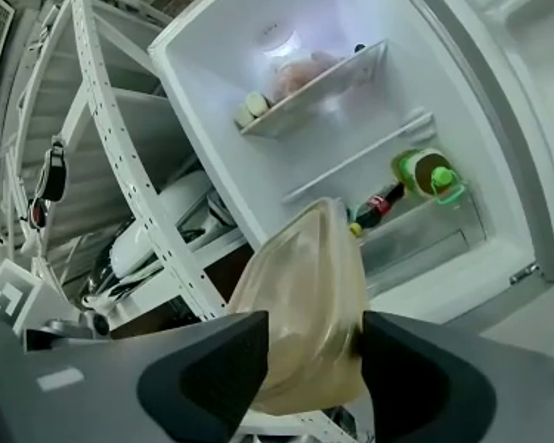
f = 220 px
> Camera-wise, the surface at column 282, row 149 or the surface at column 415, row 247, which is closer? Reply in plain English.
Of the surface at column 282, row 149 and the surface at column 415, row 247, the camera is closer to the surface at column 415, row 247.
> From this vantage point, how far off is the surface at column 262, row 179? Reply in plain English.
The surface at column 262, row 179 lies at roughly 0.518 m from the camera.
> For the surface at column 458, row 155 and the surface at column 299, row 99, which is farther from the camera? Reply in plain English.
Of the two, the surface at column 458, row 155 and the surface at column 299, row 99, the farther is the surface at column 299, row 99.
> Quick one: depth of the surface at column 454, row 179? Reply in plain English.
From the viewpoint of this photo, the surface at column 454, row 179 is 0.344 m away.
> The surface at column 306, row 157 is less than 0.4 m from camera, true?
No
